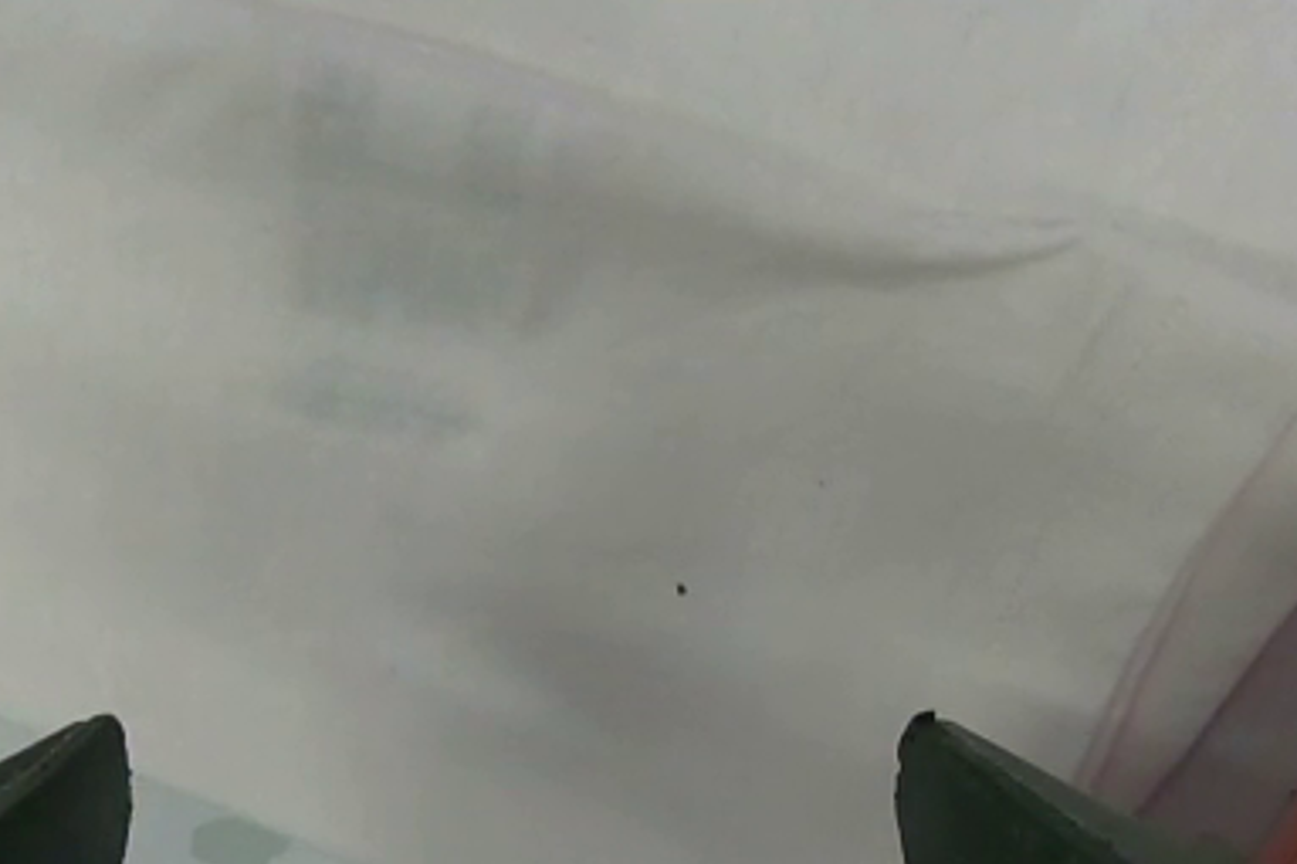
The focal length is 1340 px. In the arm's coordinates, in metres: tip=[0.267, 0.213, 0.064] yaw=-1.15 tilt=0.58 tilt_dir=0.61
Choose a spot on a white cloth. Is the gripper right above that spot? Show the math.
White cloth: pixel (513, 472)
Spot straight below the gripper: (557, 605)
Error right in the picture: about -0.006 m
Error up in the picture: about 0.020 m
Picture right, in the arm's axes = (cos(yaw), sin(yaw)) = (cos(-1.15), sin(-1.15)) = (0.408, -0.913)
Picture up, in the arm's axes = (-sin(yaw), cos(yaw)) = (0.913, 0.408)
Move = error right * picture right + error up * picture up = -0.006 * (0.408, -0.913) + 0.020 * (0.913, 0.408) = (0.016, 0.014) m
Goal = tip + move = (0.267, 0.213) + (0.016, 0.014) = (0.283, 0.227) m
Length of the move = sqrt(0.016^2 + 0.014^2) = 0.021 m
Lined up (within 0.02 m)? 0.021 >= 0.02, so no
